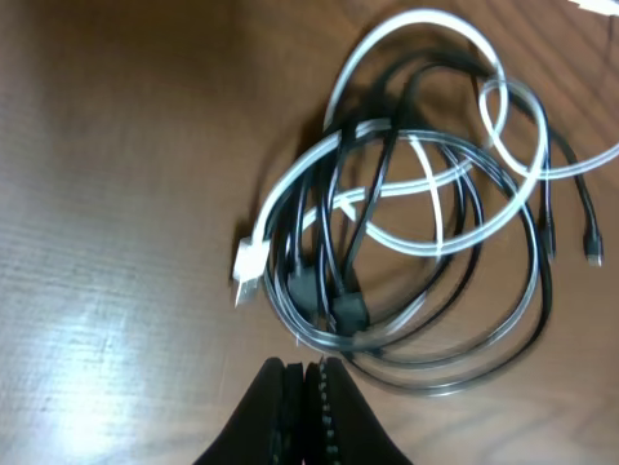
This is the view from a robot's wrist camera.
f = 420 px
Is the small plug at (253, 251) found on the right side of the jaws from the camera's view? No.
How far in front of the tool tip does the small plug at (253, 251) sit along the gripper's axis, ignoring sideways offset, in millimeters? ~78mm.
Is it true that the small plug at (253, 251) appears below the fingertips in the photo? No.
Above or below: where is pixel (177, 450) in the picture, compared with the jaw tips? Below.
